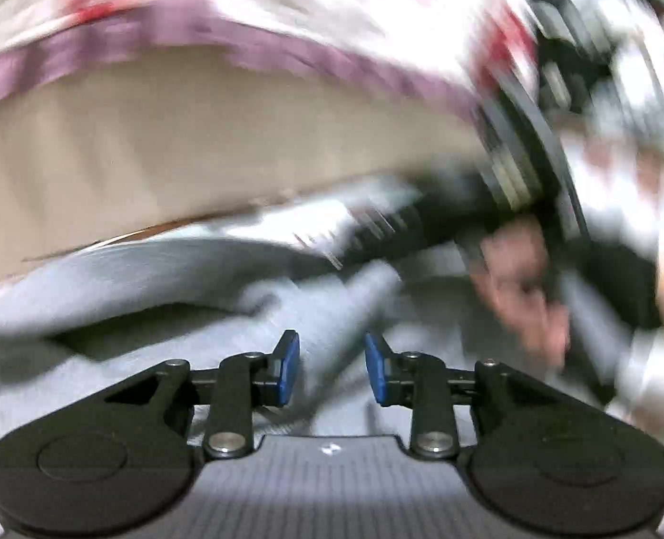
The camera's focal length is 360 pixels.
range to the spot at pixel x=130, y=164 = 29.0 cm
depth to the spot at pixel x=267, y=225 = 37.8 cm
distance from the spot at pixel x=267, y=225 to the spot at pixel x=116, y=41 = 24.7 cm
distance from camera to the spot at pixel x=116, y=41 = 21.4 cm
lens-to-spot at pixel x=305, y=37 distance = 29.1 cm
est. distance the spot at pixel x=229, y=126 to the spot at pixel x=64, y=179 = 17.3 cm
